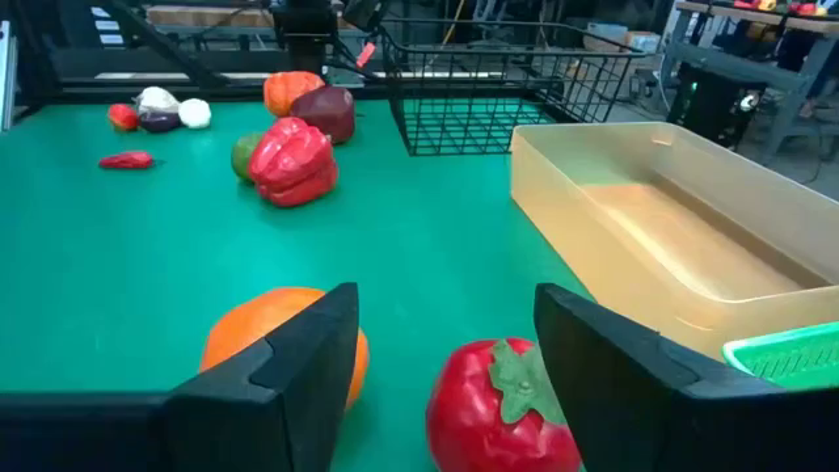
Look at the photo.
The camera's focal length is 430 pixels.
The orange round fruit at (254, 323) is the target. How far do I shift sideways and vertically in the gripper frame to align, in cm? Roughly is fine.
left: 8 and down: 5
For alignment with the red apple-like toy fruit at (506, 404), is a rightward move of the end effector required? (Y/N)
Y
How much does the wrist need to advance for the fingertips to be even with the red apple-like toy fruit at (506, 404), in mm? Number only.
30
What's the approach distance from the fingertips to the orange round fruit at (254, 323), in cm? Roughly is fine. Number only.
6
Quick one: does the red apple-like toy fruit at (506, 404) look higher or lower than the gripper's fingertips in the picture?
lower
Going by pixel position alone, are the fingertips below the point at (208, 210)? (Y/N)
Y
